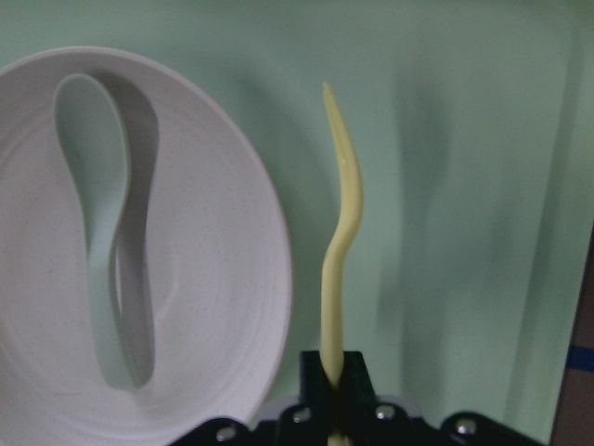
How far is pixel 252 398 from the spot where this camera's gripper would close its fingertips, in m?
0.045

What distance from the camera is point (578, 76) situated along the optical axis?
171 millimetres

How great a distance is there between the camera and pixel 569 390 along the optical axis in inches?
7.02

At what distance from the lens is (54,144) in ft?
0.705

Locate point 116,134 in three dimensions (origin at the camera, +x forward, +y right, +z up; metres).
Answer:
(0.197, -0.083, 0.041)

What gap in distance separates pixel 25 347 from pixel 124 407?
0.211ft

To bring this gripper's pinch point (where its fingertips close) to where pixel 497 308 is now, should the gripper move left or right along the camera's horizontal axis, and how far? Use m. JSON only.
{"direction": "right", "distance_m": 0.073}

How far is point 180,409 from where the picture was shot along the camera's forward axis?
0.207 metres

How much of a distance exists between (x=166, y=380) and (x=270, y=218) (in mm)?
101

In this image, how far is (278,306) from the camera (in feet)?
0.601

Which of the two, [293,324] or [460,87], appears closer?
[460,87]

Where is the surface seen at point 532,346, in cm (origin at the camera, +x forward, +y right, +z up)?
(18.0, 9.8, -5.1)

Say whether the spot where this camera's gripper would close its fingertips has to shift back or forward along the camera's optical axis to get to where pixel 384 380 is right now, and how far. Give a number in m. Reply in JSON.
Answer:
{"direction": "forward", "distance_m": 0.034}

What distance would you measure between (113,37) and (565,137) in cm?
21.2

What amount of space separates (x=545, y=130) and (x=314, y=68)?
3.95 inches

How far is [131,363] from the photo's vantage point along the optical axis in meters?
0.209

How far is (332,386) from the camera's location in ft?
0.471

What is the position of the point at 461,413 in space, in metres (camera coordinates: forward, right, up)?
(0.110, 0.042, -0.048)

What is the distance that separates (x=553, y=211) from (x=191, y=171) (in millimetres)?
157

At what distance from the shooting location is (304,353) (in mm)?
158

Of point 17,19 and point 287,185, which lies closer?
point 287,185

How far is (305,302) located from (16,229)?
15.6 centimetres

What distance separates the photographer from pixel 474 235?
0.183 metres

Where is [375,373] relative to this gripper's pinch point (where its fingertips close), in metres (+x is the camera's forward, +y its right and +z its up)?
(0.035, 0.023, -0.010)

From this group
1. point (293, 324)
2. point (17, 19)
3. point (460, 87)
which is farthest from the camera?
point (17, 19)

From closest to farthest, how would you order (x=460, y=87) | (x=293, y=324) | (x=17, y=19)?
(x=460, y=87), (x=293, y=324), (x=17, y=19)
